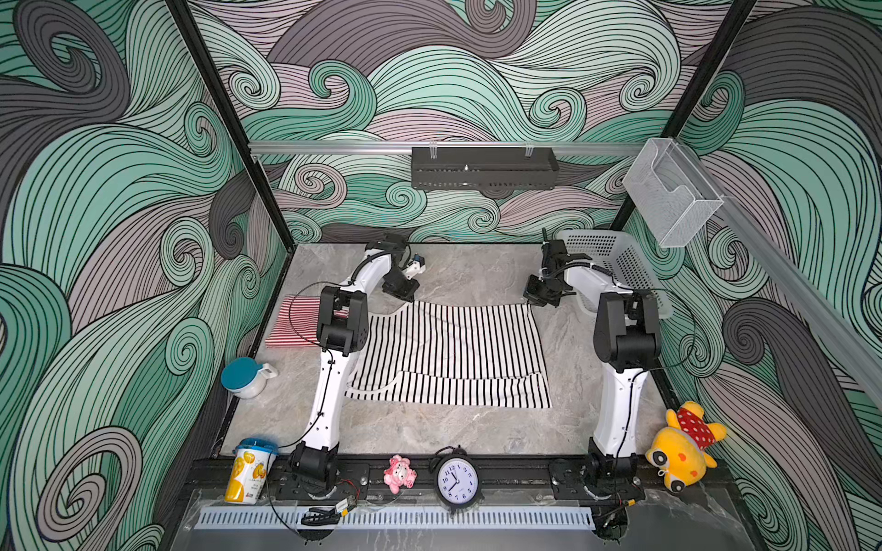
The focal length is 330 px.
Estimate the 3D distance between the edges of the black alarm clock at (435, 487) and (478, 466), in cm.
10.2
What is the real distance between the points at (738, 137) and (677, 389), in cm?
65.2
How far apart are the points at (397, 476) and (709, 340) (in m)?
0.814
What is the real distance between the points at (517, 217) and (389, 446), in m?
0.835
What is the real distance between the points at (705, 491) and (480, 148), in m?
0.986
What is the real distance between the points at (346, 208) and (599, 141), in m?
0.822
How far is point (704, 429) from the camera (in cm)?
77.5
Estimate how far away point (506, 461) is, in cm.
79.1
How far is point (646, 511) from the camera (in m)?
0.715
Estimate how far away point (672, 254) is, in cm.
94.7
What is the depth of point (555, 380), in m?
0.905
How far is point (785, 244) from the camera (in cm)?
64.6
